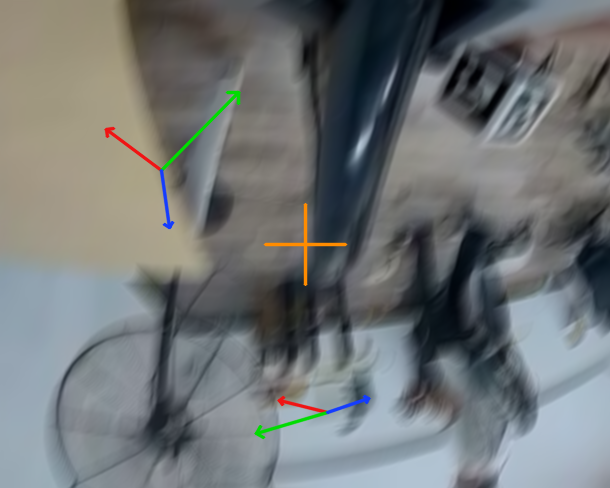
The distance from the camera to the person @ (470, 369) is 1.39 metres.
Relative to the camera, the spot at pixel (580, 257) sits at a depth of 1.84 metres.
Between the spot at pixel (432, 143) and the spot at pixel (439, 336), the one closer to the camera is the spot at pixel (432, 143).
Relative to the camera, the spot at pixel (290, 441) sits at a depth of 2.68 metres.
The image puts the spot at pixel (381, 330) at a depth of 3.19 metres.
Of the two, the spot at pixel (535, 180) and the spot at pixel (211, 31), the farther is the spot at pixel (535, 180).
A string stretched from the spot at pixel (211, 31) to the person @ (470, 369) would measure 1.92 metres.
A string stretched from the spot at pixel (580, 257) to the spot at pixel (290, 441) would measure 3.14 metres.
